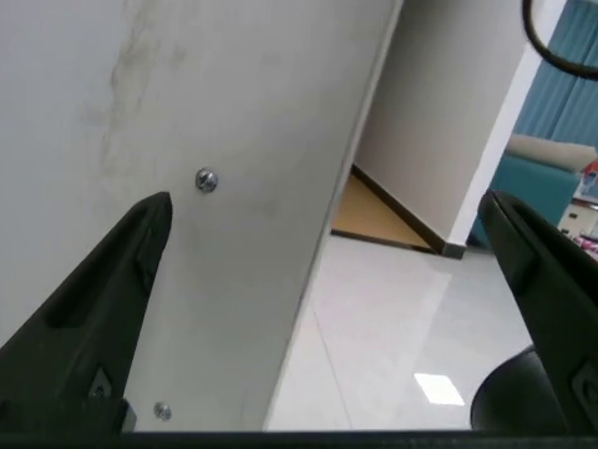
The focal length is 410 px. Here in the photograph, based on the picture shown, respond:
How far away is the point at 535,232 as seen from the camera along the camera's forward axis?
103 mm

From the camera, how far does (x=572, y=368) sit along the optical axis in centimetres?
8.5

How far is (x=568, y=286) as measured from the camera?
0.085m

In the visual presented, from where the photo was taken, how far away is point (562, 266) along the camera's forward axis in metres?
0.092

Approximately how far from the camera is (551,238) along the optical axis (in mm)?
99

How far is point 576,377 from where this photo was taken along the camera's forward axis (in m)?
0.084

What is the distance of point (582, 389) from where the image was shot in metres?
0.082
